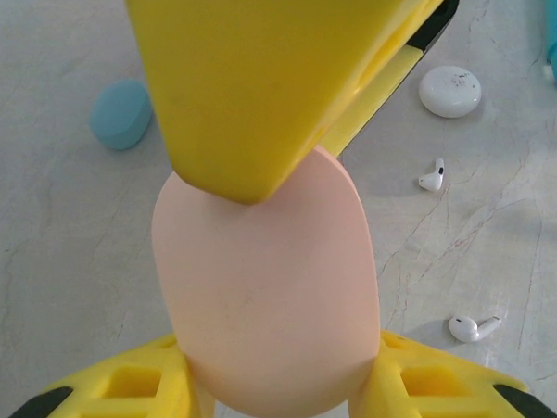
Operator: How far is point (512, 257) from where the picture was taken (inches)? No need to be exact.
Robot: 10in
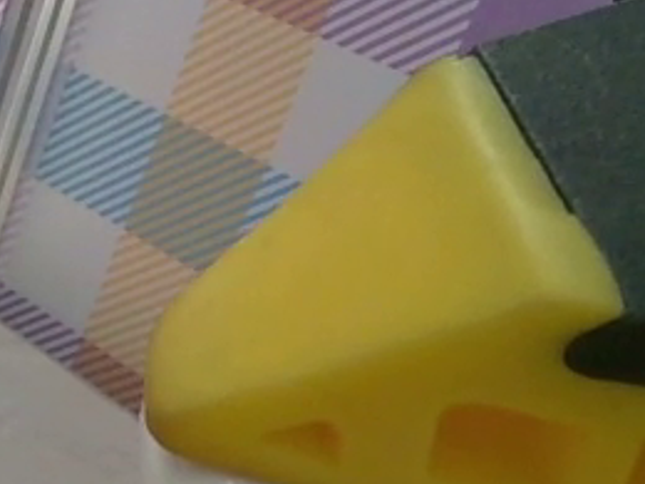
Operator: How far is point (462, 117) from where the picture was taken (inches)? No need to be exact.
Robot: 3in
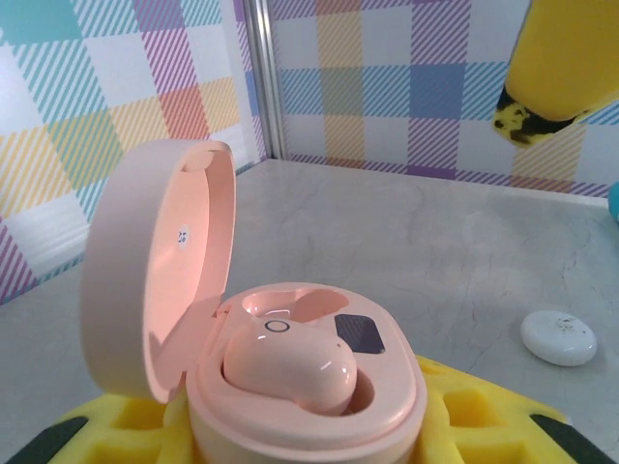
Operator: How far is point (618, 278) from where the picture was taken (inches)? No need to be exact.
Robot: 14in
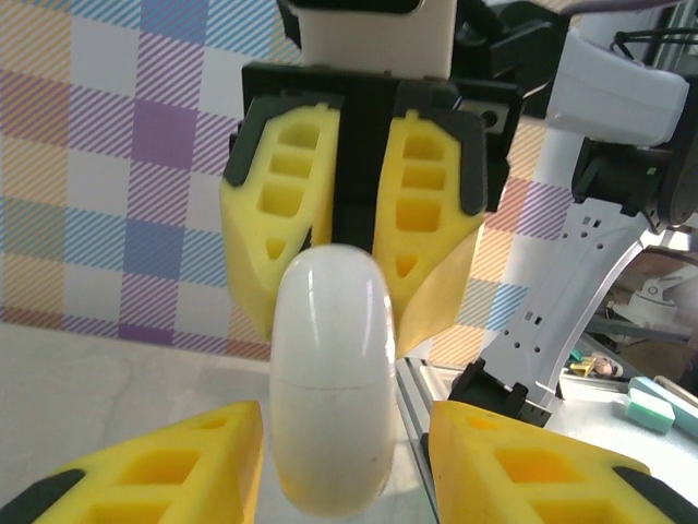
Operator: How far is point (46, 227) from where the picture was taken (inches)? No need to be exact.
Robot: 25in
